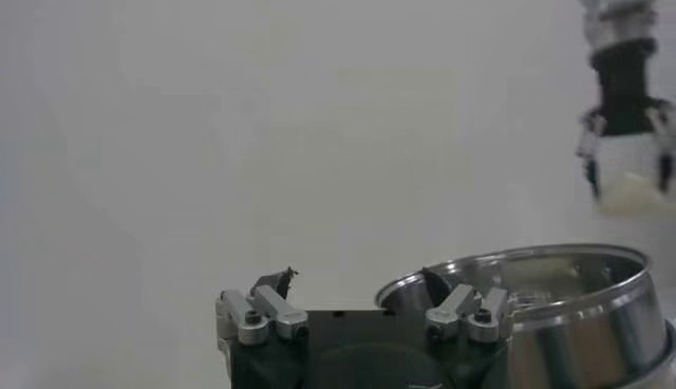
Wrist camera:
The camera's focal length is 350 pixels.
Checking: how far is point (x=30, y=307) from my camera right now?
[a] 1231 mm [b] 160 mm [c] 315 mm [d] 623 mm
d

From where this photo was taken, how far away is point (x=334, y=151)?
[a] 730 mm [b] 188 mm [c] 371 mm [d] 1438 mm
a

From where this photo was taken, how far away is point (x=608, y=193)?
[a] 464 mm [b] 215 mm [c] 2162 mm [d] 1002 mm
a

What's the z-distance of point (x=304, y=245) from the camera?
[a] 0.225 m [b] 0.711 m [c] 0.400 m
b

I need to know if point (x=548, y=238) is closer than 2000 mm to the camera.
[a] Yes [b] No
a

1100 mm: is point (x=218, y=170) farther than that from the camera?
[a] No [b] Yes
a

